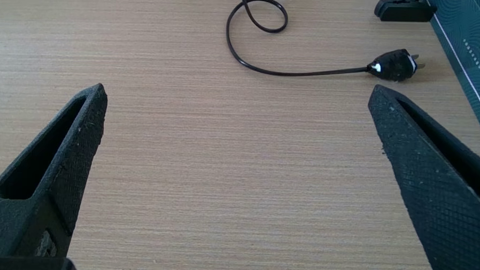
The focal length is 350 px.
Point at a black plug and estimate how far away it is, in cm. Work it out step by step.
Position in the image: (394, 66)
Endpoints: (389, 52), (401, 81)
Size in pixels = √((401 - 389)² + (81 - 52)²) = 31 px
Real size ≈ 3.1 cm
Depth = focal length · real size / size in pixels = 350 · 3.1 / 31 = 35.0 cm
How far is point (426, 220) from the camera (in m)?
0.09
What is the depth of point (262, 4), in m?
0.41
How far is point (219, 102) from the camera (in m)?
0.33
